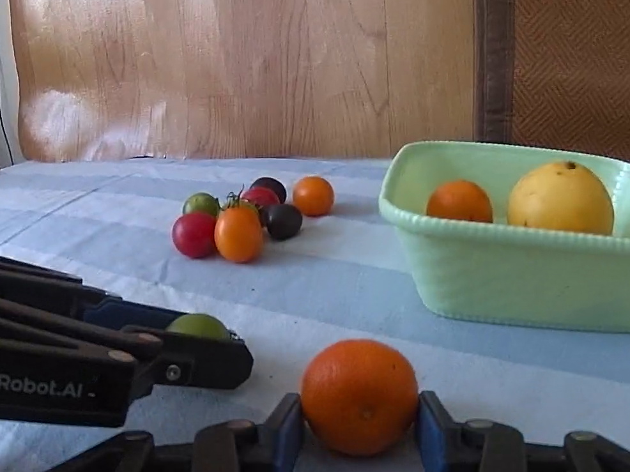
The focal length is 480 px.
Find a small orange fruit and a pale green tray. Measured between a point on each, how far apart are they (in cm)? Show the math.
Small orange fruit: at (359, 388), depth ≈ 12.3 cm
Pale green tray: at (629, 281), depth ≈ 17.7 cm
Gap across the image ≈ 11.8 cm
Depth gap = 17.7 - 12.3 = 5.4 cm
Straight-line distance = sqrt(gap across the image^2 + depth gap^2) = sqrt(11.8^2 + 5.4^2) = 13.0 cm
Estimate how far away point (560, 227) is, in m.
0.23
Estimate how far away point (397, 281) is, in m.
0.25
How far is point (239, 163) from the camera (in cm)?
52.4
